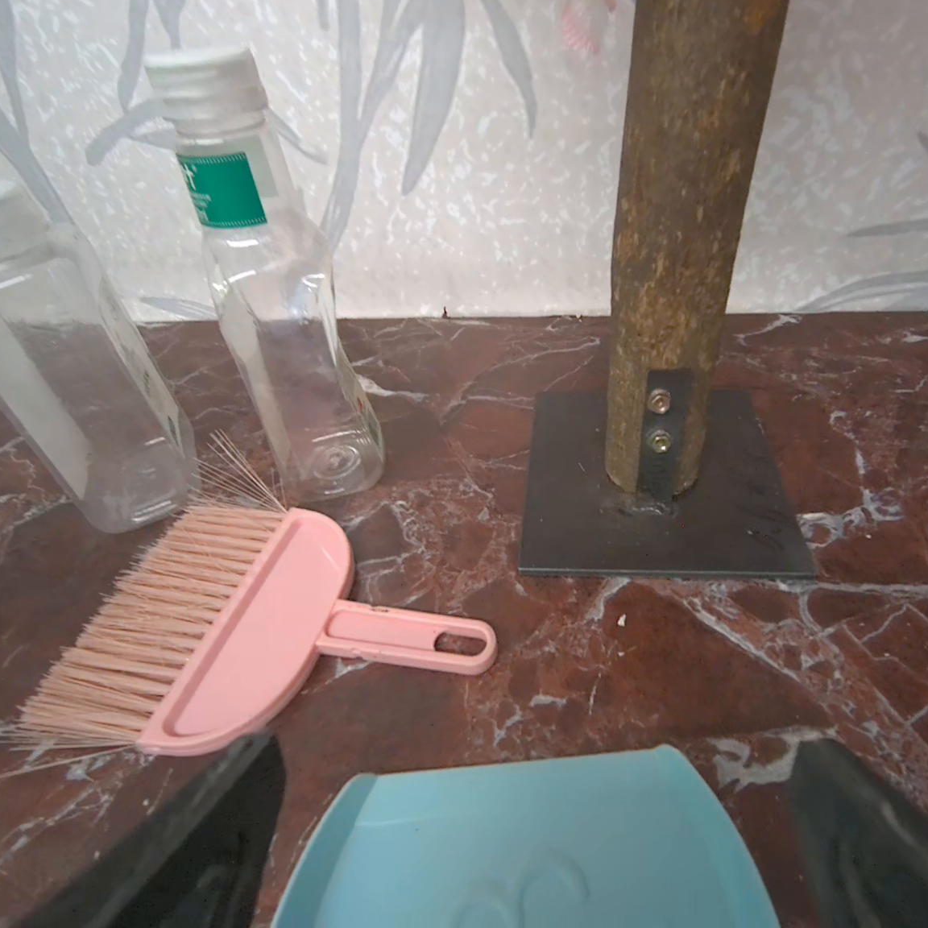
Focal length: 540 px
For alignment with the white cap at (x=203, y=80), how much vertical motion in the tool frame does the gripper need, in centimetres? up by 11.3
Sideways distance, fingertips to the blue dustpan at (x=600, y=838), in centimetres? right by 2.2
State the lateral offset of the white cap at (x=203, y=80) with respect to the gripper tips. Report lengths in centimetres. left by 12.9
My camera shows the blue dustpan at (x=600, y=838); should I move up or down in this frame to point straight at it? down
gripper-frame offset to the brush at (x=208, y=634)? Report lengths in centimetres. left by 15.1 / down by 9.5 / forward by 12.5
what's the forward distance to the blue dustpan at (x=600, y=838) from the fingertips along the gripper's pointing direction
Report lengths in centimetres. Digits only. 4.9
